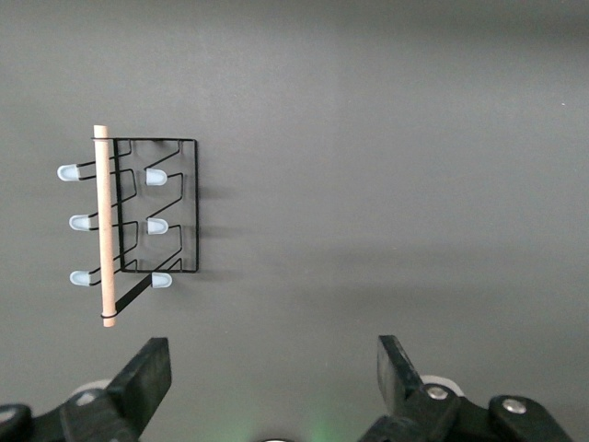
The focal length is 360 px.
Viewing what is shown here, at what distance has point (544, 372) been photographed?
66.7 cm

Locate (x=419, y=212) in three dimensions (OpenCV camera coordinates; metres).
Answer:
(0.207, -0.022, 0.605)

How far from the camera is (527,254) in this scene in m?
0.622

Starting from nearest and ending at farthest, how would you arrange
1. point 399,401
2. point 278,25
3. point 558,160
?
point 399,401 → point 278,25 → point 558,160

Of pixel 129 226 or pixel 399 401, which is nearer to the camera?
pixel 399 401

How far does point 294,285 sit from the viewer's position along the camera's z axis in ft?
2.062

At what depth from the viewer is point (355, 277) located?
62.7 centimetres

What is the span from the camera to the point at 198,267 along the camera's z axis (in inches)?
24.39

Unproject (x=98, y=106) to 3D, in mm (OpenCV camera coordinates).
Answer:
(-318, -190, 566)

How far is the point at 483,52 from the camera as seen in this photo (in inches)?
21.87

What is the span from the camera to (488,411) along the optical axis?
3.96 inches

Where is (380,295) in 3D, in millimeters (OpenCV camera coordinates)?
(148, 125, 633)

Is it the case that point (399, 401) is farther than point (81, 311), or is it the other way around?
point (81, 311)

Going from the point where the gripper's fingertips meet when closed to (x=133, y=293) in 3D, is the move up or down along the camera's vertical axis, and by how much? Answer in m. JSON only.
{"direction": "down", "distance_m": 0.037}

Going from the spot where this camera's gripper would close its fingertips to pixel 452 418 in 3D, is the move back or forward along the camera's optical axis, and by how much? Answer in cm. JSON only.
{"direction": "back", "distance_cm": 6.9}

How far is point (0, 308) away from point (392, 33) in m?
0.816

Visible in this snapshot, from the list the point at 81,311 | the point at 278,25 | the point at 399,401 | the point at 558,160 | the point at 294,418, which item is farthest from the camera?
the point at 294,418

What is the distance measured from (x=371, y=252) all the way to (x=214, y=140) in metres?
0.323

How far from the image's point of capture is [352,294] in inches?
24.90

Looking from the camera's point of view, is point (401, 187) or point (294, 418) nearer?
point (401, 187)

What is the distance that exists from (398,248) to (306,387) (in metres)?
0.312

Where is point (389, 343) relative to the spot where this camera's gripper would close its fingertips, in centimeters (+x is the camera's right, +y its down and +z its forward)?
(4.6, -1.6, -2.7)

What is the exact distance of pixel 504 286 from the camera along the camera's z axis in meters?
0.634

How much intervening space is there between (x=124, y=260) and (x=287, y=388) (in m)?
0.377

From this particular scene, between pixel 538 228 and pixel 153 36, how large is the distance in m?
0.710

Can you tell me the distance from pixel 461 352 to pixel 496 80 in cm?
47.5

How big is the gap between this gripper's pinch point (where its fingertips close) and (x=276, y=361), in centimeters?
52.9
